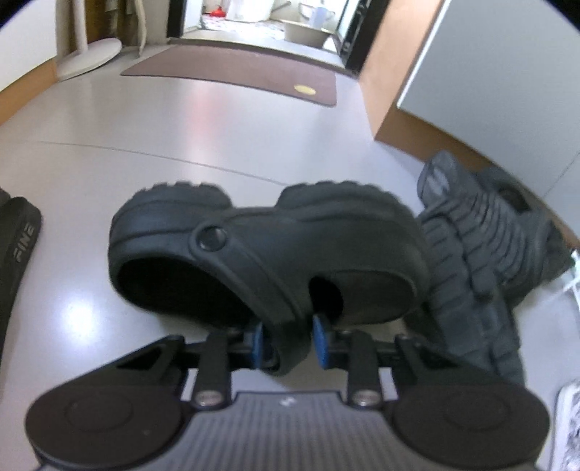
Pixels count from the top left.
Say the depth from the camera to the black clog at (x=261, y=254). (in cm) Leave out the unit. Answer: 11.2
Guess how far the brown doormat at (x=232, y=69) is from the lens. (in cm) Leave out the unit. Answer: 57.5
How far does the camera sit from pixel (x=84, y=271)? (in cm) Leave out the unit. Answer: 20.9
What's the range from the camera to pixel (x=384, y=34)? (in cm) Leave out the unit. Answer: 51.6
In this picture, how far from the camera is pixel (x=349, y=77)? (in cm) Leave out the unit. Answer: 75.6
